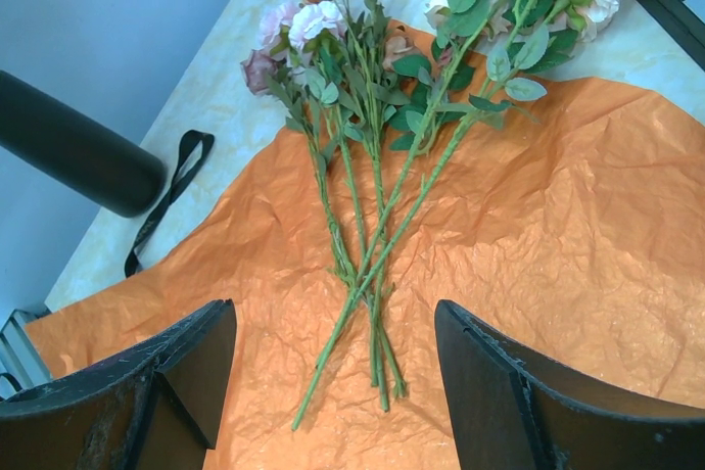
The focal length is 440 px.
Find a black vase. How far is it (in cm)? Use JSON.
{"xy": [49, 135], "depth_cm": 50.5}
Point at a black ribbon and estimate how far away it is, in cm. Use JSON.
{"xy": [194, 138], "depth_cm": 60.2}
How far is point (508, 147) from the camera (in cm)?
36.8
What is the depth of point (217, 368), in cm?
12.7
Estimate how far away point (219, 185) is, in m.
0.56
